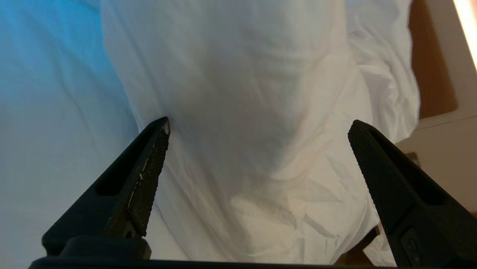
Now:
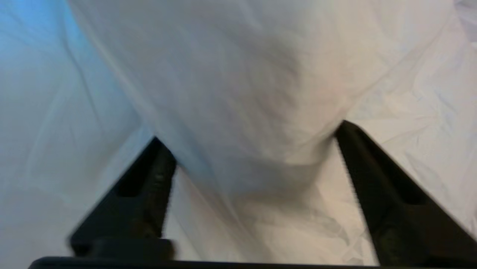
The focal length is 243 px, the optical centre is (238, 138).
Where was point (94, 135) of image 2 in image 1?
[99, 162]
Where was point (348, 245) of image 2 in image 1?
[294, 224]
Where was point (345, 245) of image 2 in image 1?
[292, 225]
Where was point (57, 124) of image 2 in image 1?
[69, 156]
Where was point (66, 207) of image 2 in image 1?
hidden
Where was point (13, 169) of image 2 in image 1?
[40, 199]
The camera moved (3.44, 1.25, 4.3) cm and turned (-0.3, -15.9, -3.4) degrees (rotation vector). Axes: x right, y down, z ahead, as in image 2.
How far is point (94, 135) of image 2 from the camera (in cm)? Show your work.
Match in image 1: (99, 162)
Lens distortion: small
Corrected for the turn = (99, 162) rotated by (0.3, 15.9, 3.4) degrees = (177, 153)
Parallax in x = 177 − 94 = 83 px
Pixels from centre = 177 − 238 = -61 px
Depth = (focal length × move right − pixels from centre × move ahead) ÷ parallax = (243 × 3.44 − (-61) × 4.3) ÷ 83 = (835.92 − (-262.3)) ÷ 83 = 1098.22 ÷ 83 = 13.2 cm
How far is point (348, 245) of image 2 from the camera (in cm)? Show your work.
Match in image 1: (294, 224)
Lens distortion: small
Corrected for the turn = (294, 224) rotated by (0.3, 15.9, 3.4) degrees = (366, 238)
Parallax in x = 366 − 348 = 18 px
Pixels from centre = 366 − 238 = 128 px
Depth = (focal length × move right − pixels from centre × move ahead) ÷ parallax = (243 × 3.44 − 128 × 4.3) ÷ 18 = (835.92 − 550.4) ÷ 18 = 285.52 ÷ 18 = 15.9 cm
